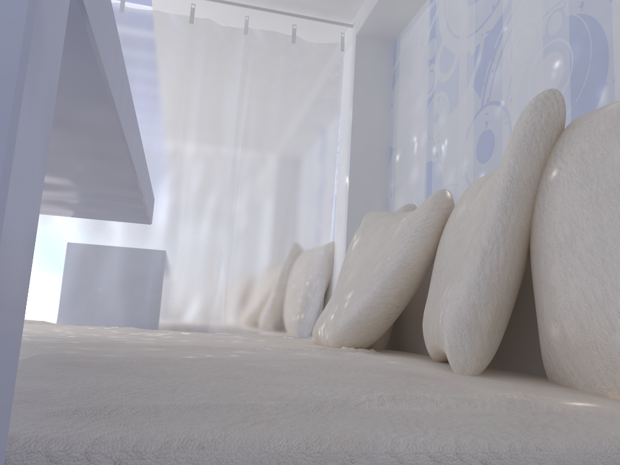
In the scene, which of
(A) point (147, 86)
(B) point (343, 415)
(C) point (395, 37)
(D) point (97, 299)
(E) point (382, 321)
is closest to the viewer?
(B) point (343, 415)

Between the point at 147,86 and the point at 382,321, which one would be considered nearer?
the point at 382,321

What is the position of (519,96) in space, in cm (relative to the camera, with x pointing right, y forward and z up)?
(62, 160, 40)

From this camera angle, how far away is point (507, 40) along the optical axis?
5.55 feet

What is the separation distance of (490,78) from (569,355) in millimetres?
1216

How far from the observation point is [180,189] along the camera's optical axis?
95.9 inches

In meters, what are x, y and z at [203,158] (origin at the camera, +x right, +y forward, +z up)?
(-0.49, 2.46, 0.34)

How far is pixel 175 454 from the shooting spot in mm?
340

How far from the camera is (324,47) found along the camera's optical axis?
269 cm

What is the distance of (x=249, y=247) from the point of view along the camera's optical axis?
247 centimetres

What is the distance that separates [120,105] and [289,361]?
0.50 meters

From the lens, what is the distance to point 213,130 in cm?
251

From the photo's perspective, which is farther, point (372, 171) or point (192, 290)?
point (372, 171)

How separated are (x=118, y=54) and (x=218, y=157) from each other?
1.97m

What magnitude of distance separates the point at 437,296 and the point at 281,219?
142cm

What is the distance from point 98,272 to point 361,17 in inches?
66.7

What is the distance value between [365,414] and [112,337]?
115cm

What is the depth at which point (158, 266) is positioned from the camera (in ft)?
7.77

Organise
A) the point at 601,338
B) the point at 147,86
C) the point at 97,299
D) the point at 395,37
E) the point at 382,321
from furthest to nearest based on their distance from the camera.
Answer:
the point at 395,37, the point at 147,86, the point at 97,299, the point at 382,321, the point at 601,338

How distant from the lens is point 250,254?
8.09ft

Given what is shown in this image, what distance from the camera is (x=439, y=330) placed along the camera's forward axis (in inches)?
39.2

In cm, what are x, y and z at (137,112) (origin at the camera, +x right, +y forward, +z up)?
(-78, 243, 54)
